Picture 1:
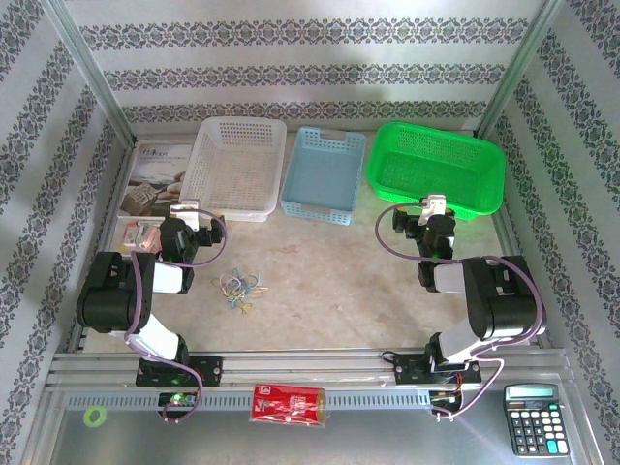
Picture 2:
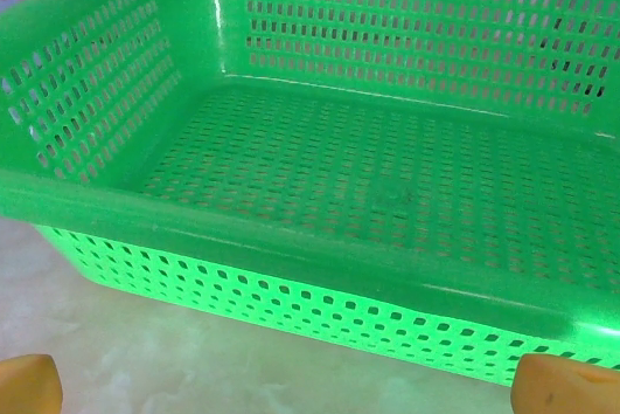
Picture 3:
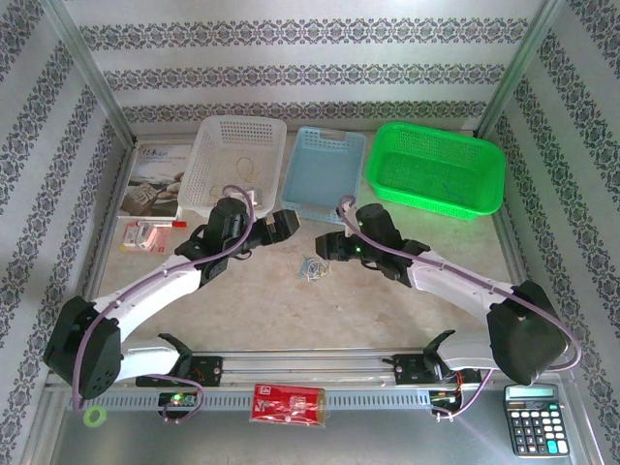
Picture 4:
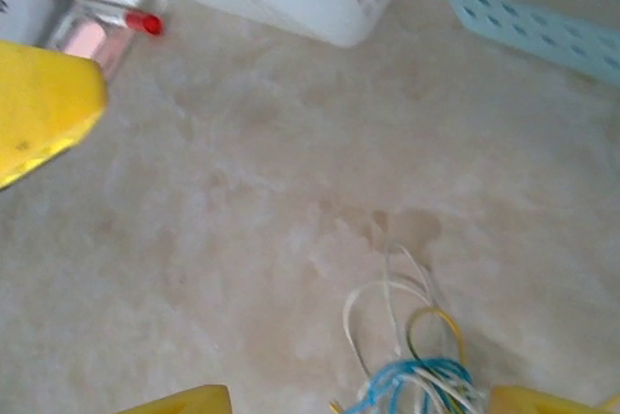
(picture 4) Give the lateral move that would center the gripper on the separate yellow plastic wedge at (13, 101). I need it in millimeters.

Left 109 millimeters.

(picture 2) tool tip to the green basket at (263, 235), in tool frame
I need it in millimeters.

Left 6 millimeters; up 14 millimeters; forward 33 millimeters.

